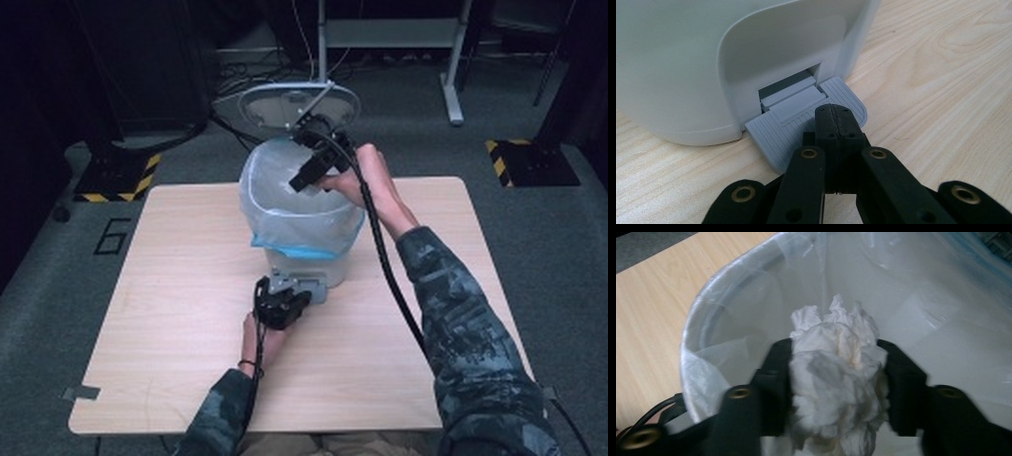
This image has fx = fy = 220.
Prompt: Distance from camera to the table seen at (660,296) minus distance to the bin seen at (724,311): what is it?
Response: 0.257 m

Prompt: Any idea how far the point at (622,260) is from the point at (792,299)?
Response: 1.417 m

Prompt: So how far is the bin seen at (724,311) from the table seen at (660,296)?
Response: 0.348 m

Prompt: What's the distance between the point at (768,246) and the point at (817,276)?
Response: 0.052 m

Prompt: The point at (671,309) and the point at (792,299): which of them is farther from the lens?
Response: The point at (671,309)

